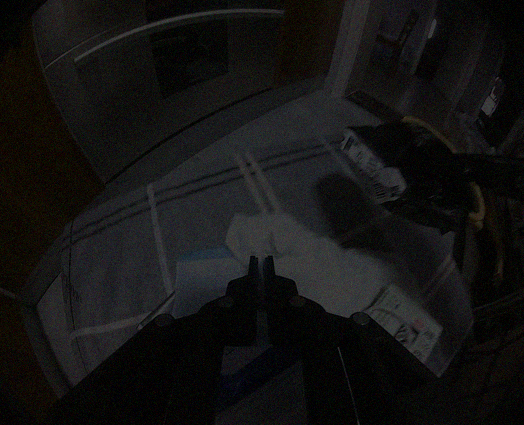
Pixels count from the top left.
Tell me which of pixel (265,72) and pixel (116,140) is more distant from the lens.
pixel (265,72)
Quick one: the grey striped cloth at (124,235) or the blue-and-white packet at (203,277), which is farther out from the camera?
the grey striped cloth
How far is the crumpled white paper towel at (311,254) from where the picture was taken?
142 mm
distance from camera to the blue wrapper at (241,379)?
112 mm
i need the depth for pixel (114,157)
347 mm
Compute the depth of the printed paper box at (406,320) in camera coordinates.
108 mm
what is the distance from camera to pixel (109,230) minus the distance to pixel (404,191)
82 mm
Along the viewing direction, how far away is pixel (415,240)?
205 mm
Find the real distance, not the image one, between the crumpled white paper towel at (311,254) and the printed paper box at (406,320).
98 mm
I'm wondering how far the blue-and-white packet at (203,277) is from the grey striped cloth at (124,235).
118 mm
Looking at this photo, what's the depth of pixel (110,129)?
296 mm
